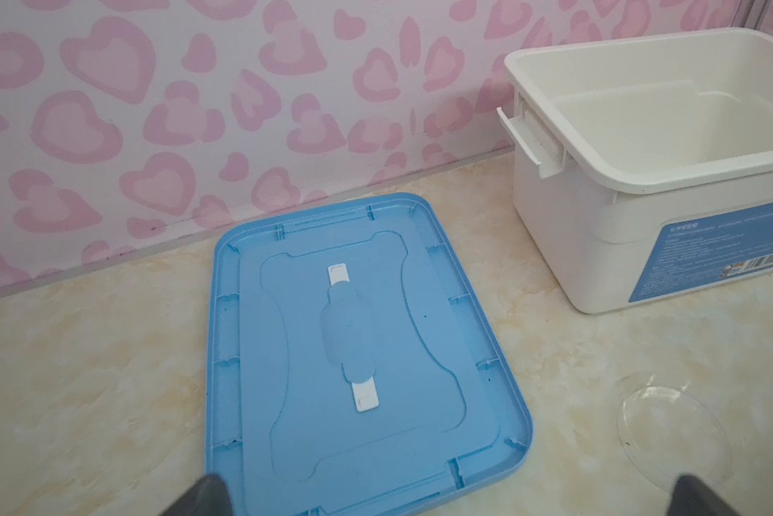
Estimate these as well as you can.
Operator: To approach the blue lid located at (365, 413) from its side facing away from the gripper, should you come in from the right or left, in the camera's view?
Robot: Left
Operator: Sweeping right in the camera image, does the gripper travel toward or away from the blue lid?
Robot: Away from
